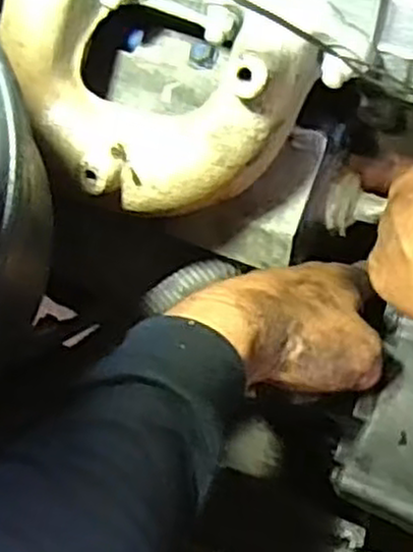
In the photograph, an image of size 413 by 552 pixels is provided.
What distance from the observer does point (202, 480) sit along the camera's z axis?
1.042 ft

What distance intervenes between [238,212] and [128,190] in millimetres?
68

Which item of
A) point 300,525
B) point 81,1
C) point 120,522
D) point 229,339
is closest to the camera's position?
point 120,522

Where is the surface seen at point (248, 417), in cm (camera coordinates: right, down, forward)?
(3.5, 11.7, 64.7)

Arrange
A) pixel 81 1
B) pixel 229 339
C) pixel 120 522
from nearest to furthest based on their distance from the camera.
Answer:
pixel 120 522 < pixel 229 339 < pixel 81 1

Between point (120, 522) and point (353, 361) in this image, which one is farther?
point (353, 361)

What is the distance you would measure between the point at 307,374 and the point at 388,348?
0.239 feet

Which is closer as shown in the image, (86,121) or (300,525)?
(86,121)

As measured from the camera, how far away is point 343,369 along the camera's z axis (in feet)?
1.255

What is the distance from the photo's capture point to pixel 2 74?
26.9 cm

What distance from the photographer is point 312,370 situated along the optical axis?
1.241 ft

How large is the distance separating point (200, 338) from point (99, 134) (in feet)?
0.385

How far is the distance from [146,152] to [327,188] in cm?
11.3

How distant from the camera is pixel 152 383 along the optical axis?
314mm

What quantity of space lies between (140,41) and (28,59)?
0.274ft

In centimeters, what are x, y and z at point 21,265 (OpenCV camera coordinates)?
(-7.3, -0.4, 30.3)

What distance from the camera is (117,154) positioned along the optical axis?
37.2 cm

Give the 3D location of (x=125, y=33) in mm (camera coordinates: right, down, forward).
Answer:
(-47, -141, 437)

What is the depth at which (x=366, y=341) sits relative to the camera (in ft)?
1.259

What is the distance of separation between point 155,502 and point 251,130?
0.547 feet

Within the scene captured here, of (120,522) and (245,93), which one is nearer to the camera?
(120,522)

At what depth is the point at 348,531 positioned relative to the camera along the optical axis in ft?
1.690

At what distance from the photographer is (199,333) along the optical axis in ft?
1.120
